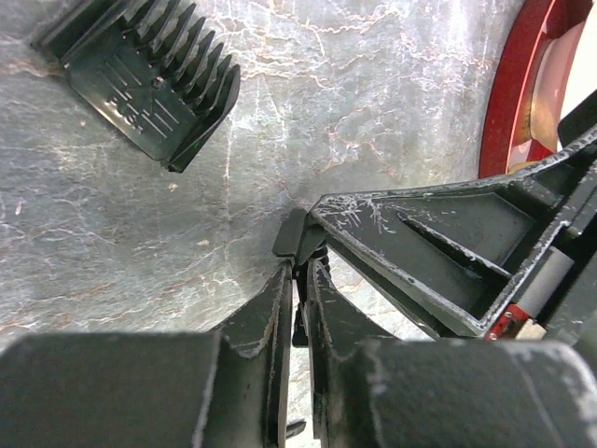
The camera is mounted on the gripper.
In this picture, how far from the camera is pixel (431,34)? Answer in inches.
9.1 inches
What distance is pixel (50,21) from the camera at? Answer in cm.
9.3 centimetres
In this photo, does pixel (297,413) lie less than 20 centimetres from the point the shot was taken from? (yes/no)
yes
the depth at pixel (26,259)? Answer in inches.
4.0 inches
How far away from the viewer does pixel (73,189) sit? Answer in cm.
10.6 centimetres
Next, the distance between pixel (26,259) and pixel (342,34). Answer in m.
0.155 metres
